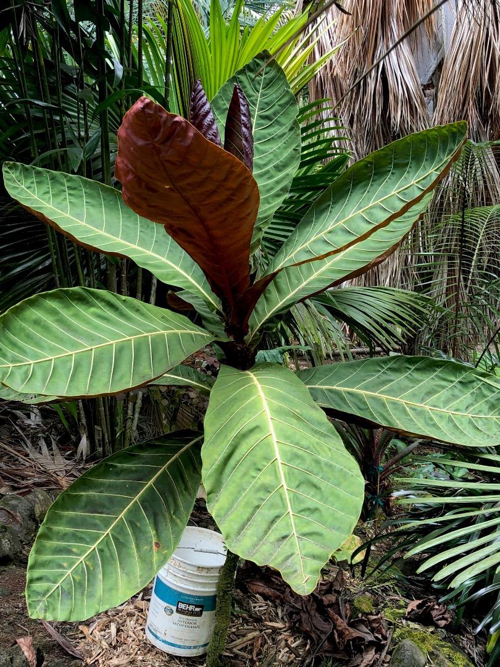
From this vantage point, how far off is the white plastic bucket (feet)? -> roughly 7.8ft
